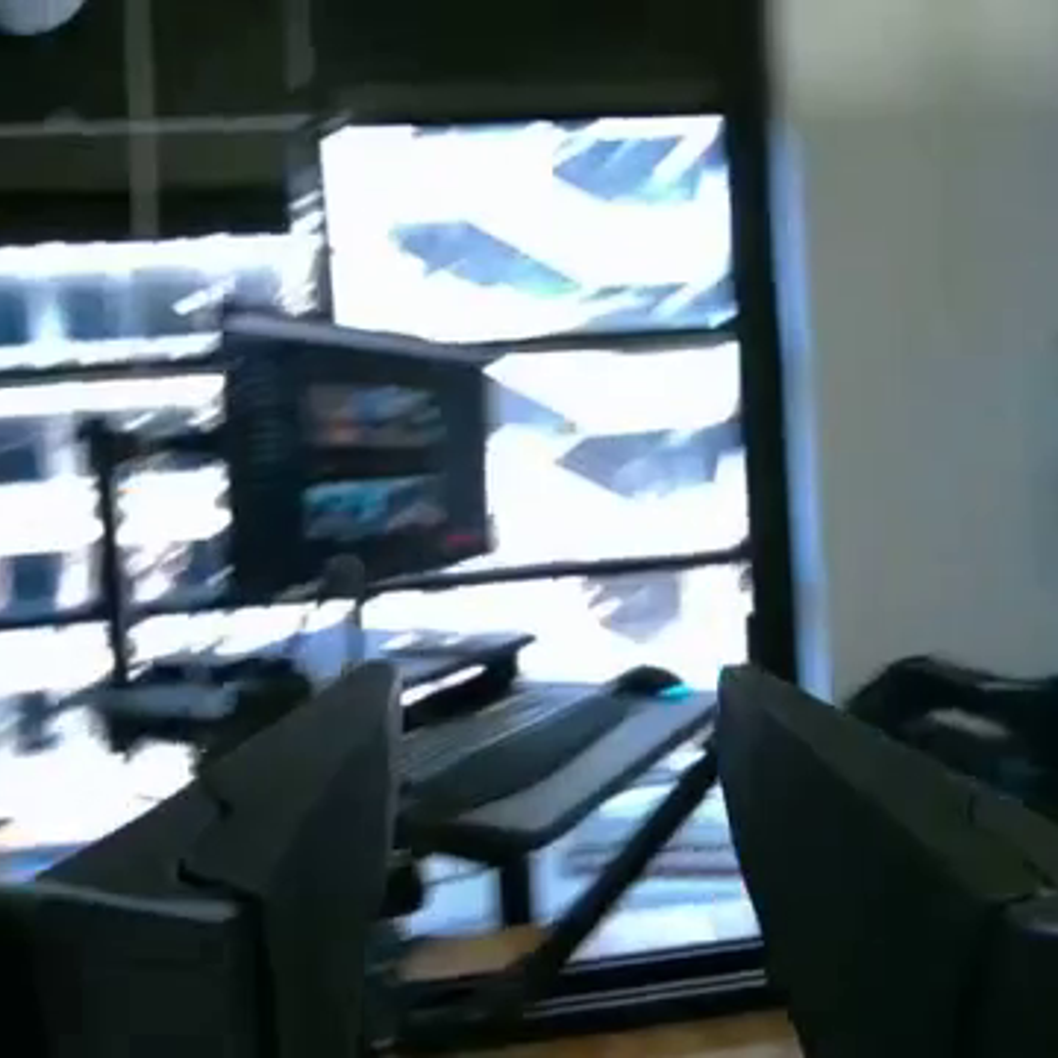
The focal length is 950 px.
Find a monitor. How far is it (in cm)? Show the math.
Position in the image: (357, 427)
Endpoints: (352, 331), (361, 558)
Size in pixels = √((361 − 352)² + (558 − 331)²) = 227 px
Actual size ≈ 31.2 cm
Distance = focal length × actual size / size in pixels = 950 × 31.2 / 227 = 130.6 cm
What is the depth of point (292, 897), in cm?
6.5
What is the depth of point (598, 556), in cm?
345.4
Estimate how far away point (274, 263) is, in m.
3.289
